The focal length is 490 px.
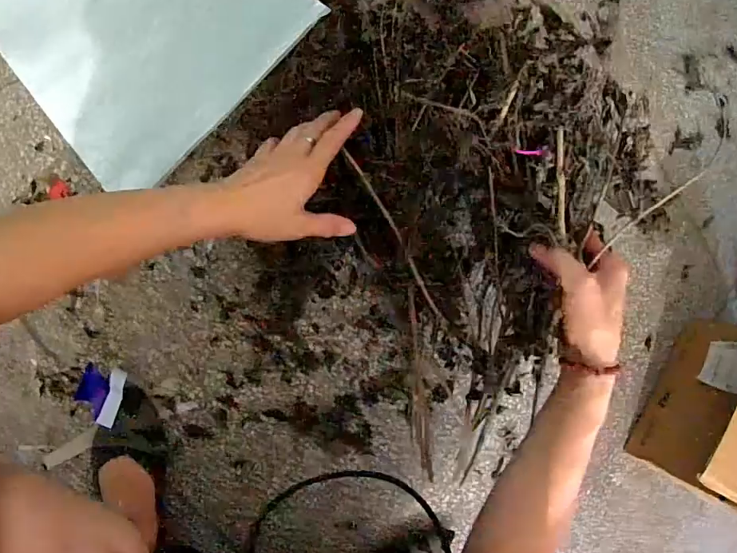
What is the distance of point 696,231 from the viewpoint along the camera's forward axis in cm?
71.8

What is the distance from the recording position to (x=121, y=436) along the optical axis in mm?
489

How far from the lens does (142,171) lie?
1.549 feet

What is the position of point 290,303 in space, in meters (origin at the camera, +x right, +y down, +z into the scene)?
(-0.087, 0.030, 0.539)

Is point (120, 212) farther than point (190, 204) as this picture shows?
No

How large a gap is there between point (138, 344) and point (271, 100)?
0.308 metres

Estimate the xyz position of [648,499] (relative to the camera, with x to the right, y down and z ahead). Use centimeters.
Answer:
(49.8, 37.7, 69.2)

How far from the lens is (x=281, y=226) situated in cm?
37.9

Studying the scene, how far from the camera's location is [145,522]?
17.82 inches

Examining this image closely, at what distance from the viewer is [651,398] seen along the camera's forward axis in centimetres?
67.9

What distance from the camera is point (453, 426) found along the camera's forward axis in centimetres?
58.1

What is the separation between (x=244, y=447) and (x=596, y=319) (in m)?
0.405

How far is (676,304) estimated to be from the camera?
69.5 centimetres

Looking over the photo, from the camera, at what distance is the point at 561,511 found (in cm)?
33.3

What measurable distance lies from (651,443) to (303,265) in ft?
2.074

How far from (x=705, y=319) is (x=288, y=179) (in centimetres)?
75.2

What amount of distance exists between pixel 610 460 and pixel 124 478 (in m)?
0.680

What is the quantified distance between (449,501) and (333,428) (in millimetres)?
199

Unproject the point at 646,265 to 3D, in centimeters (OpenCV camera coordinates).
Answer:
(43.3, -2.0, 67.7)

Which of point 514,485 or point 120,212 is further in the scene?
point 514,485
